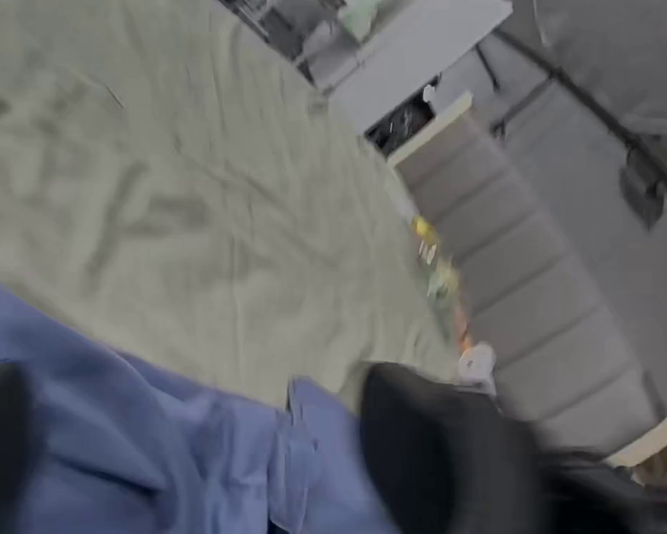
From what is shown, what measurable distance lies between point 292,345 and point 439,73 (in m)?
2.859

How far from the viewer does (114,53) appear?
0.315m

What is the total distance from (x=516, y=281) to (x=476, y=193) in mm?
303

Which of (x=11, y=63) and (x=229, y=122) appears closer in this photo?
(x=11, y=63)

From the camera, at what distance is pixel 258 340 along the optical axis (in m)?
0.306

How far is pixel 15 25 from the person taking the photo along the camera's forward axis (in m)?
0.206

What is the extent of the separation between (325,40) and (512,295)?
13.012 feet

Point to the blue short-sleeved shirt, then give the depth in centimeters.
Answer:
[104,440], 15.2 centimeters

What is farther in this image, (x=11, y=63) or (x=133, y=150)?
(x=133, y=150)

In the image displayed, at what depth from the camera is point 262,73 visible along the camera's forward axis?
0.739 m

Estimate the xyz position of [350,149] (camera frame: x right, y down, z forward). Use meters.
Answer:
(0.051, -0.291, 1.010)

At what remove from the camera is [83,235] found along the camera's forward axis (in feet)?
0.655

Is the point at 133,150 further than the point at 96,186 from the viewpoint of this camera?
Yes

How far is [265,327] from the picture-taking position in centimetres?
32.1

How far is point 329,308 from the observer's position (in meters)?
0.441

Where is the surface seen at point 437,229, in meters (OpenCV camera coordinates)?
(0.319, -0.102, 1.234)

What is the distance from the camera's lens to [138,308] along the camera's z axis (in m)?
0.216

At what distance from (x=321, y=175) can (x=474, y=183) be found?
0.713 metres
